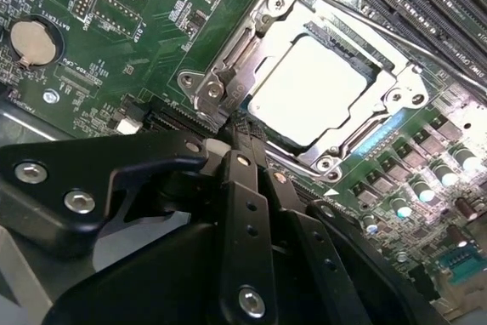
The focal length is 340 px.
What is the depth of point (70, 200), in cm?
6.9
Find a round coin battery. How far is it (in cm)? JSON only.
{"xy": [34, 42], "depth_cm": 14.8}
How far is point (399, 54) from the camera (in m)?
0.146
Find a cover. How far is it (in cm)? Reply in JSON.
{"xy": [278, 13], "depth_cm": 13.5}
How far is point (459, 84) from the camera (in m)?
0.153
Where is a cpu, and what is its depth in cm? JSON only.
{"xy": [308, 90], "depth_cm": 15.1}
